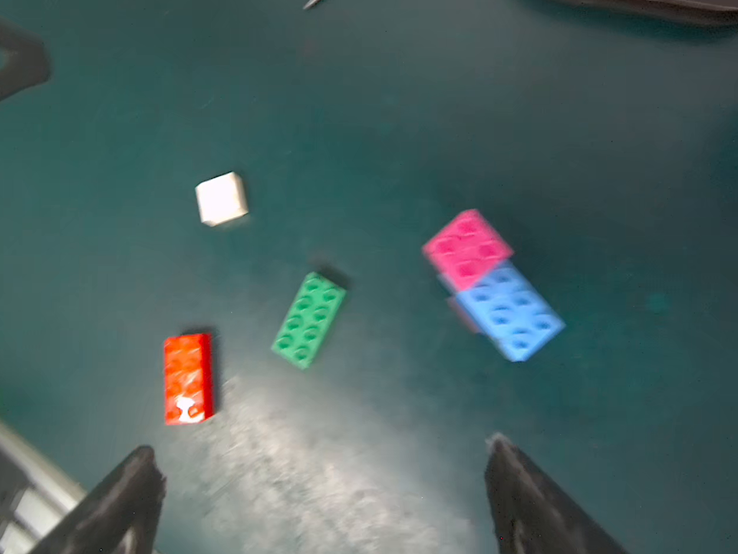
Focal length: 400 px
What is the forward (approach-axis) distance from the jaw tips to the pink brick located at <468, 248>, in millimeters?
139 mm
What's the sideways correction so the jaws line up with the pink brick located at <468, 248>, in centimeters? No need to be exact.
right 9 cm
